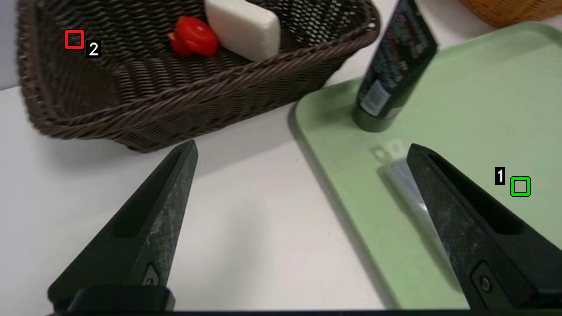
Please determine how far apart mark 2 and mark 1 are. About 0.470m
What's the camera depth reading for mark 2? About 0.286m
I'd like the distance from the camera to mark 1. About 0.276m
